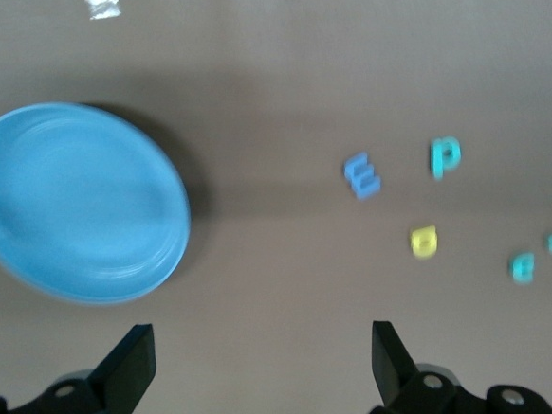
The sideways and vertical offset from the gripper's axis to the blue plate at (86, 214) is 0.185 m to the left and 0.023 m up.
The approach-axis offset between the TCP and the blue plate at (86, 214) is 0.191 m.
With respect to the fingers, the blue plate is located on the left.
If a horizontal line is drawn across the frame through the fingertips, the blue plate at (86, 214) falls above it.
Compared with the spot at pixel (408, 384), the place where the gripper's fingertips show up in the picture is higher.
